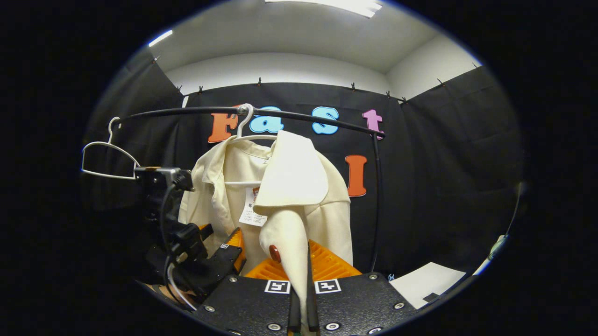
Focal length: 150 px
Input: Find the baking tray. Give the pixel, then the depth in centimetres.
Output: Not found.
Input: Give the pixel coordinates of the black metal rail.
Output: <303, 117>
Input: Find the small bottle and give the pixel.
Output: Small bottle not visible.
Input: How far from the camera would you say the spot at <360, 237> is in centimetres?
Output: 84.8
